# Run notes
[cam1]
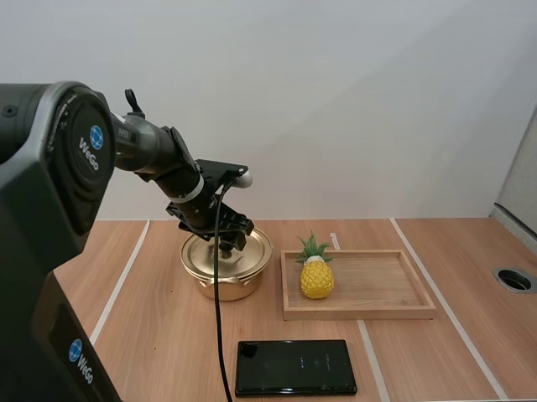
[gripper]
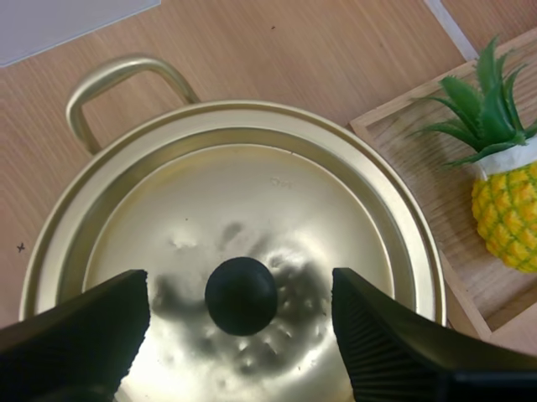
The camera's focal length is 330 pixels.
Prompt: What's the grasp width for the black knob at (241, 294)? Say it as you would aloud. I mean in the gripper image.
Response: Three centimetres

